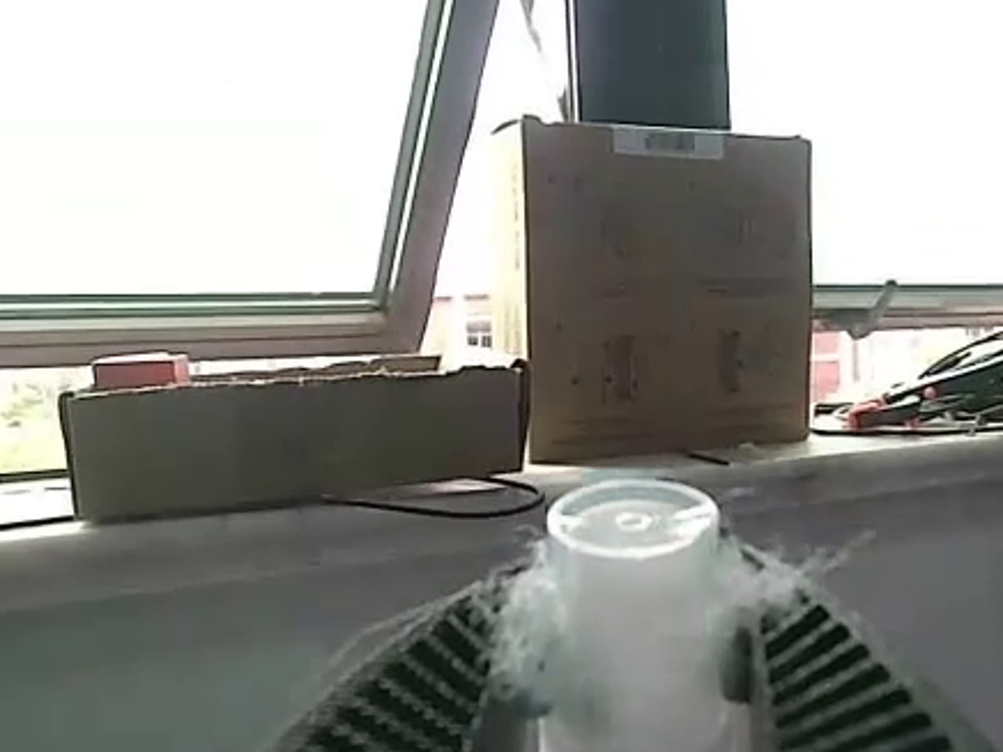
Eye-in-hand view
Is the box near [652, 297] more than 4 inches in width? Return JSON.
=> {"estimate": true}
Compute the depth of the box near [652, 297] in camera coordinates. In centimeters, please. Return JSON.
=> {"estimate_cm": 61}
